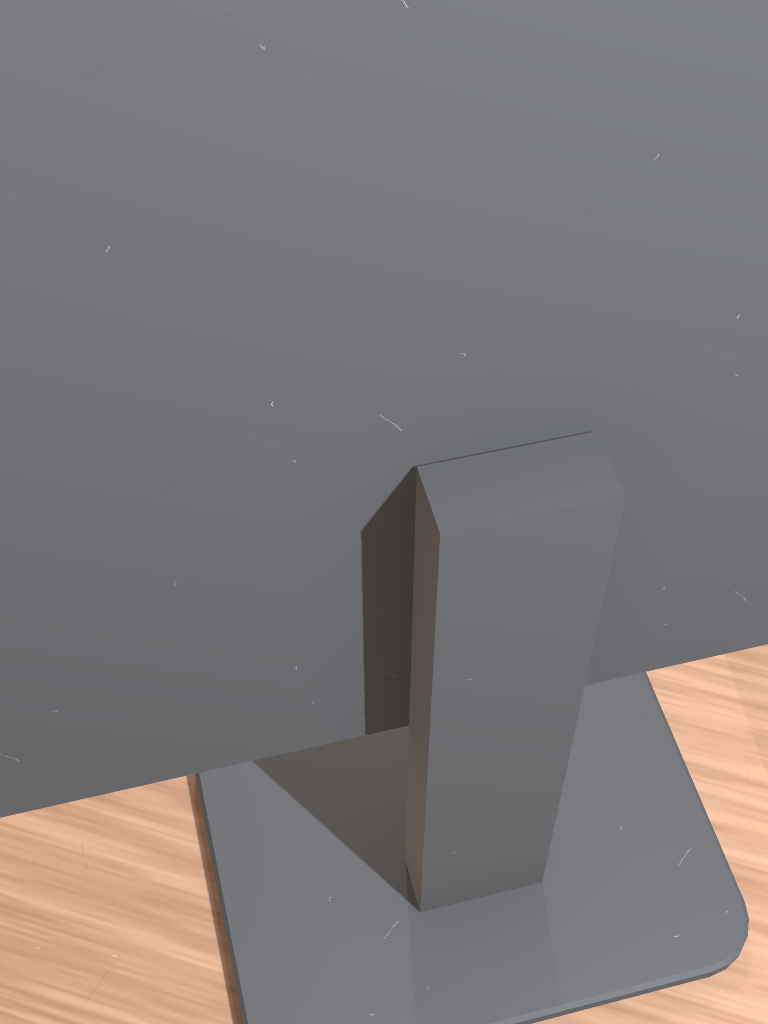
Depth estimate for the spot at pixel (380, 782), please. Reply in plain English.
25.5 in or so.
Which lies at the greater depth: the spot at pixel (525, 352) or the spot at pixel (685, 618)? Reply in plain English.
The spot at pixel (685, 618), I'd say.
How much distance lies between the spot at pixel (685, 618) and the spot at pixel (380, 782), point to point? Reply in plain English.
Roughly 7.4 in.
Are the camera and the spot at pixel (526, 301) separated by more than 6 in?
Yes
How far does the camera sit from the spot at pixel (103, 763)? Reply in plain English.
I'd say 19.7 in.
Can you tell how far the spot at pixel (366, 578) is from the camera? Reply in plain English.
Somewhere near 17.8 in.
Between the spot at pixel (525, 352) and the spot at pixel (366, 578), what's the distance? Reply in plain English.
I'd say 4.0 in.
